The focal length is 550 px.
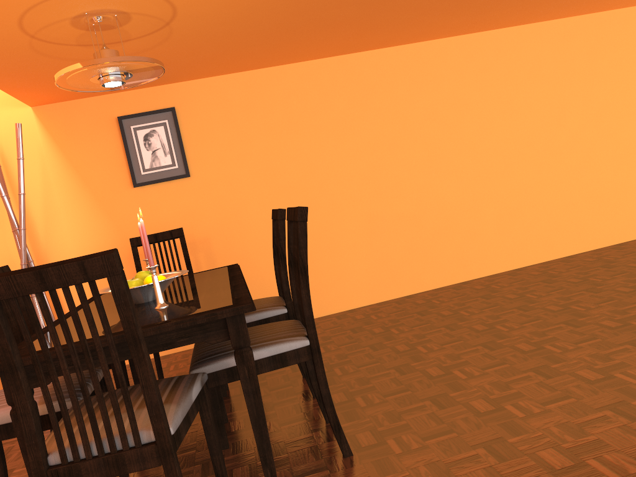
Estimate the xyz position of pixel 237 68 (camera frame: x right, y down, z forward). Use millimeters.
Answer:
(-513, -1084, 3516)

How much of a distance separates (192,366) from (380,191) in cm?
244

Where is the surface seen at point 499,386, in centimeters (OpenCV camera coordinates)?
(66, 54, 202)

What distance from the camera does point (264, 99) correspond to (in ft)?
12.0

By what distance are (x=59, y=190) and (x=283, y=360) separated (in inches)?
95.5

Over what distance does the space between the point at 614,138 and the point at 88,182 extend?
3.75 meters

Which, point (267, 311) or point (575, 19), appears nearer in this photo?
point (267, 311)

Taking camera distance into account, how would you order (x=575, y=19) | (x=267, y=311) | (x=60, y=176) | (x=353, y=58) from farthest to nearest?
(x=575, y=19) → (x=353, y=58) → (x=60, y=176) → (x=267, y=311)

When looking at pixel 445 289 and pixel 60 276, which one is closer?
pixel 60 276

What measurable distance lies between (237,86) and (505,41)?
194cm

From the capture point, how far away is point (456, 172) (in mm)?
3912

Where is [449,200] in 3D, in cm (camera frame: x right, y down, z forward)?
(94, -27, 392)

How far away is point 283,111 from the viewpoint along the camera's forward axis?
3.68 meters

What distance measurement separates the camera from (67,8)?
2106 mm

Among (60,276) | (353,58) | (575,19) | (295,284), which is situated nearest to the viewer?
(60,276)

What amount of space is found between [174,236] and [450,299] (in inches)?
68.9

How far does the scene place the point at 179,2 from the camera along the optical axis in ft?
7.47

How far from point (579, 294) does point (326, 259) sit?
158 centimetres

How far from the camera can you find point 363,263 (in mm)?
3821

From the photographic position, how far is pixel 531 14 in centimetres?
370

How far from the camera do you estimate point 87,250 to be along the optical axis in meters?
3.50

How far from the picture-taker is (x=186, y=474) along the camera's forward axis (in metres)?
1.84

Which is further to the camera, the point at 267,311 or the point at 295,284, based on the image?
the point at 267,311
